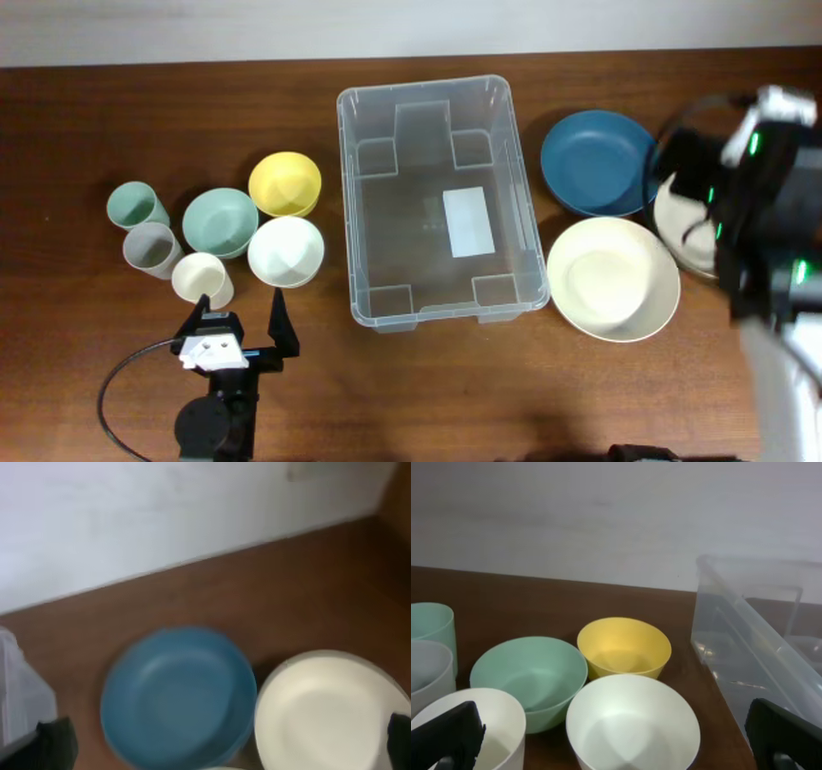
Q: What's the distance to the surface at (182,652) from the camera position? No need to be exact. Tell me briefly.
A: About 47 cm.
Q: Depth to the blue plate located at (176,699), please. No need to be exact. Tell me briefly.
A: About 45 cm.
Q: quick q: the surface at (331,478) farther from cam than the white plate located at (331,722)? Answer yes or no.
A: Yes.
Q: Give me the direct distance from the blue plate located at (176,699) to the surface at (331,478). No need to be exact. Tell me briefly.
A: I get 47 cm.
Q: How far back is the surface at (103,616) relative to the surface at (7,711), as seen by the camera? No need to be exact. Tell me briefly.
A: by 23 cm
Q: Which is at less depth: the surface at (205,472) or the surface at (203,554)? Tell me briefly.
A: The surface at (205,472), I think.
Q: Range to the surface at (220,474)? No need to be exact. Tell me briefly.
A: 48 cm or so.
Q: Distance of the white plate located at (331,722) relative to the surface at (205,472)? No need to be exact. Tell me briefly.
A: They're about 41 cm apart.
